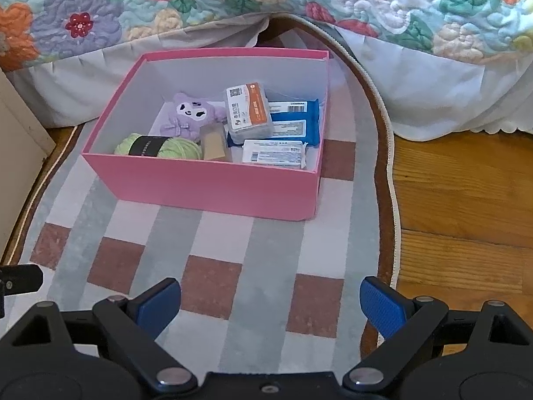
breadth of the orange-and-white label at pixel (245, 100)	5.2 centimetres.
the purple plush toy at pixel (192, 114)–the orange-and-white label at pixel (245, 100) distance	8.0 centimetres.
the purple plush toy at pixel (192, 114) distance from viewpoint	44.7 centimetres.
